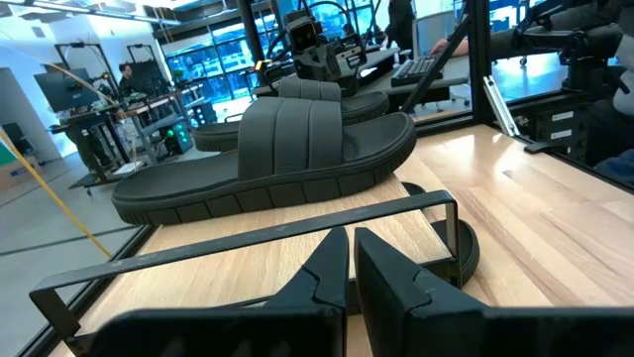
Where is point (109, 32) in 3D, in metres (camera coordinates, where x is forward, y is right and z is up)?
(4.373, -2.898, 2.060)

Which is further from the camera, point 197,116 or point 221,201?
point 197,116

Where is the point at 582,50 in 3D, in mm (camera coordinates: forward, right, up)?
(670, 557, 278)

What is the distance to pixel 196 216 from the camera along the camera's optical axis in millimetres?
250

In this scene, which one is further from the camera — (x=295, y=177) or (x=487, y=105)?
(x=487, y=105)

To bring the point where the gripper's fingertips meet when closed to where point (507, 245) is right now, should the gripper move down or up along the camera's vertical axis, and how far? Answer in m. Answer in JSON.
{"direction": "down", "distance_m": 0.052}

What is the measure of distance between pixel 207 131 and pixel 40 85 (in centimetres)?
378.6

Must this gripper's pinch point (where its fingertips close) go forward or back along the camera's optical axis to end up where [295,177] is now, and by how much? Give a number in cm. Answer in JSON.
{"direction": "forward", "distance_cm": 11.8}

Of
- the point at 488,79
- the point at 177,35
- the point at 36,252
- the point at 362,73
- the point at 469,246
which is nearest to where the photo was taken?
the point at 469,246

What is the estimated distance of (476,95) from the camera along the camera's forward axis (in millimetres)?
695

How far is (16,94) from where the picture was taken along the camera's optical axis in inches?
166.09

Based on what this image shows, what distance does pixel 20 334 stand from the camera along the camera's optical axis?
5.250 ft

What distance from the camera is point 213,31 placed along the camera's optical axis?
4360 millimetres

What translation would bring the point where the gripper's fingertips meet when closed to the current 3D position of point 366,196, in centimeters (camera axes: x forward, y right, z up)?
(12.1, 2.3, 0.8)

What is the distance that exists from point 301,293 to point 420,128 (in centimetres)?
72.4

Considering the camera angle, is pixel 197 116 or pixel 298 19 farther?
pixel 197 116

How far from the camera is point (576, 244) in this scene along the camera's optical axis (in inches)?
12.96

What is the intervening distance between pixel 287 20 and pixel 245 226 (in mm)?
475

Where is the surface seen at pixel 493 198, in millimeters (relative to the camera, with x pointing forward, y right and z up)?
(443, 242, -24)

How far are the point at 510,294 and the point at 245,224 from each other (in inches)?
9.85

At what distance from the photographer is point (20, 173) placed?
439.7cm

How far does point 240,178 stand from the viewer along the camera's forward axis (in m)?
0.236

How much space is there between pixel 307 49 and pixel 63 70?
3.656 metres

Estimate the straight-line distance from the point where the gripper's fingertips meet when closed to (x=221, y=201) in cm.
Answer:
15.8

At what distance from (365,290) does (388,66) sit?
132.3 cm

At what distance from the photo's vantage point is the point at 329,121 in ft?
0.771

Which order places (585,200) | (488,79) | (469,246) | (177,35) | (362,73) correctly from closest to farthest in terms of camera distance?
(469,246), (585,200), (488,79), (362,73), (177,35)
